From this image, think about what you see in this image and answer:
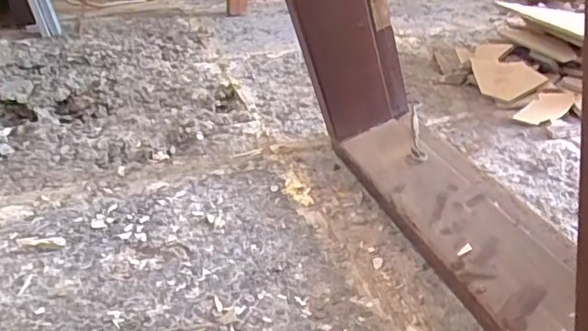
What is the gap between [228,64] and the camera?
4.250ft

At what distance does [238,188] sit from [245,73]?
49.9cm

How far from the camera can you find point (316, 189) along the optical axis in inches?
31.66

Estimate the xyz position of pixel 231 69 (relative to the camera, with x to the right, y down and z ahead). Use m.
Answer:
(-0.145, -0.225, 1.273)

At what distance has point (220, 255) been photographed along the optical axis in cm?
68.0

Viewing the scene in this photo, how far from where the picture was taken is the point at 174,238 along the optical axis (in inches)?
28.18

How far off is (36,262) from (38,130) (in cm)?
42.3

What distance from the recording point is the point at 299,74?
1241 millimetres

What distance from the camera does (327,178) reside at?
0.840 m

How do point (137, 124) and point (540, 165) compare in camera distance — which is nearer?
point (540, 165)

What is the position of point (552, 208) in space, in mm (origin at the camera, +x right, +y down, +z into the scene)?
(380, 62, 763)

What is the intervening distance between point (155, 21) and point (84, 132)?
709 millimetres

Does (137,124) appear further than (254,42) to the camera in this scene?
No

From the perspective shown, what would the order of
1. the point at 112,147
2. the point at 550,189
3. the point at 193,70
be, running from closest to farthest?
the point at 550,189 < the point at 112,147 < the point at 193,70

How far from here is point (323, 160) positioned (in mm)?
885

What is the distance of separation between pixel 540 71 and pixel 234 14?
0.942 m

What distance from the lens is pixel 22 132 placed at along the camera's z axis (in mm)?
1032

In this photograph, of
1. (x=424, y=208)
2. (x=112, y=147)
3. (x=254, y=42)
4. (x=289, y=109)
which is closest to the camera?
(x=424, y=208)

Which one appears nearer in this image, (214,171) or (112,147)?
(214,171)

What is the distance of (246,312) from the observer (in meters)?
0.589

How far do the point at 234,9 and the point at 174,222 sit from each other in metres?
1.057

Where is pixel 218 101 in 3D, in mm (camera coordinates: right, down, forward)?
(-157, -132, 1128)

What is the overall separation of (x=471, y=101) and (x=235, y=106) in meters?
0.482
